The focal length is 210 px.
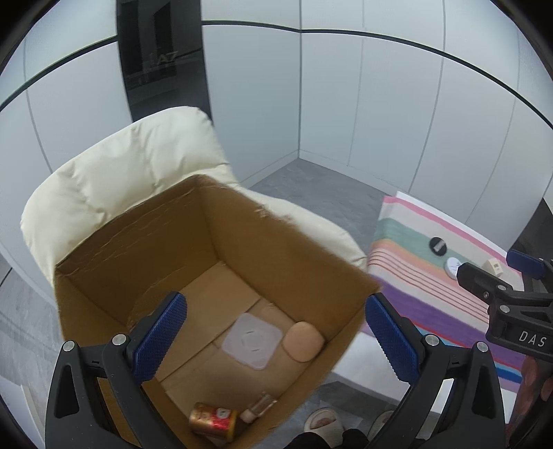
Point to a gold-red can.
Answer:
(213,420)

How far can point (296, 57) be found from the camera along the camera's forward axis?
3.404 feet

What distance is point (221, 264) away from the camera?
0.448 metres

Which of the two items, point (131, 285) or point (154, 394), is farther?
point (131, 285)

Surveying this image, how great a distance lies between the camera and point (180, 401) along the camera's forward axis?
240 millimetres

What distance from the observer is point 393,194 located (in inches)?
50.56

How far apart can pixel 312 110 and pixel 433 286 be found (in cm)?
137.5

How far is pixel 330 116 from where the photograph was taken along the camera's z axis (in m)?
1.251

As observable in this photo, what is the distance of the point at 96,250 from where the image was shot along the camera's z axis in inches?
8.82

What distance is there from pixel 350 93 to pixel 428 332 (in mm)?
1316

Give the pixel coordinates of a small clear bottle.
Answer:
(258, 408)

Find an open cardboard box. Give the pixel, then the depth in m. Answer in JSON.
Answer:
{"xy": [301, 256], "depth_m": 0.235}

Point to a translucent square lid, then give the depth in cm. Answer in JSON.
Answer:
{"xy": [251, 340], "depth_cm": 30.8}

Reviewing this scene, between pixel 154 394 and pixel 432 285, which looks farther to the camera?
pixel 432 285

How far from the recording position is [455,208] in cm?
99.0

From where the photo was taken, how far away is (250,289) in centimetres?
40.5

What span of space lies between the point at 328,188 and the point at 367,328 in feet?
3.823

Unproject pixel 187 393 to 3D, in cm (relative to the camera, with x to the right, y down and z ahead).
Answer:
(-14.4, 26.5, 25.4)

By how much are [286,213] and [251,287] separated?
0.524ft

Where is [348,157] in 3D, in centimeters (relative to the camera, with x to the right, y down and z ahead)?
(51.8, -53.2, 136.0)

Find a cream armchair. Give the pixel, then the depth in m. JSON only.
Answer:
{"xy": [138, 162], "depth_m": 0.375}

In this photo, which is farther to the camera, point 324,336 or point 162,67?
point 162,67
